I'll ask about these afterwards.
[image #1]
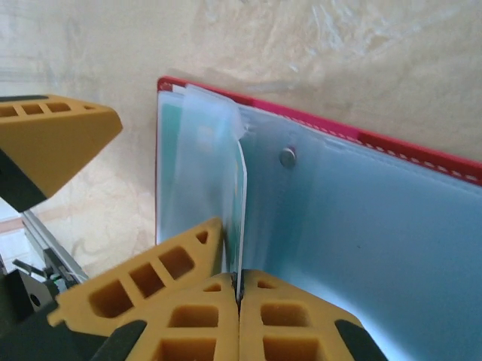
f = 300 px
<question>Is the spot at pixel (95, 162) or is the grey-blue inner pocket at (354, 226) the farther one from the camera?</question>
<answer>The spot at pixel (95, 162).</answer>
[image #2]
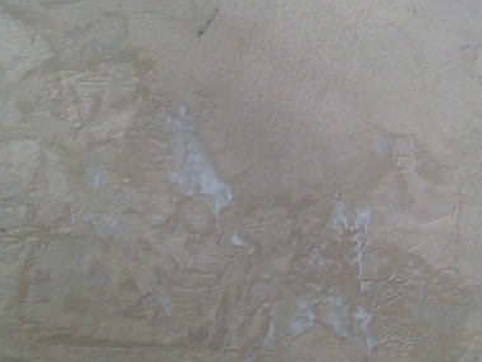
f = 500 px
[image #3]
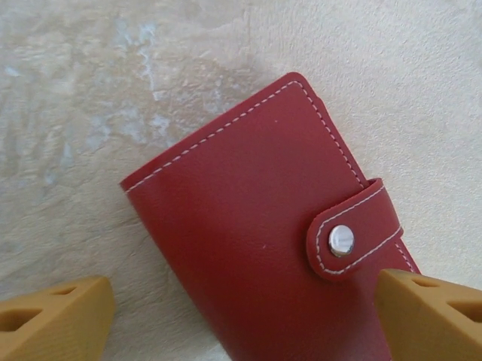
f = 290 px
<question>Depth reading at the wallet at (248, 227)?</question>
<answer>Looks like 8.6 cm.</answer>
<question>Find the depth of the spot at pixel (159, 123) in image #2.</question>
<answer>It's roughly 15.6 cm from the lens.</answer>
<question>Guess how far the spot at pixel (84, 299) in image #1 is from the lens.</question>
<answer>8.3 cm, roughly.</answer>
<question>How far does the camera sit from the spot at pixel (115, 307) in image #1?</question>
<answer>Around 9.0 cm.</answer>
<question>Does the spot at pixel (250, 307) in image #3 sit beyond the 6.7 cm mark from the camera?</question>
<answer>Yep</answer>
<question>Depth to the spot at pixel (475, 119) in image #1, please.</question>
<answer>Maybe 6.8 cm.</answer>
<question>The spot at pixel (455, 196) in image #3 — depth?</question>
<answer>About 13.9 cm from the camera.</answer>
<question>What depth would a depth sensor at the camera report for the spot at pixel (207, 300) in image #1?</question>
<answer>About 7.2 cm from the camera.</answer>
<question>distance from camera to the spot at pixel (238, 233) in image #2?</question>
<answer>Estimated at 15.3 cm.</answer>
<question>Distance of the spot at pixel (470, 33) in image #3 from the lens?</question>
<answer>Its depth is about 14.5 cm.</answer>
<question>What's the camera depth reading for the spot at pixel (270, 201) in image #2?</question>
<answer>Close to 15.8 cm.</answer>
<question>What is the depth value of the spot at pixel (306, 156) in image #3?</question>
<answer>It's 9.3 cm away.</answer>
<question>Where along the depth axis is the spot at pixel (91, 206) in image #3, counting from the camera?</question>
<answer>Its depth is about 9.7 cm.</answer>
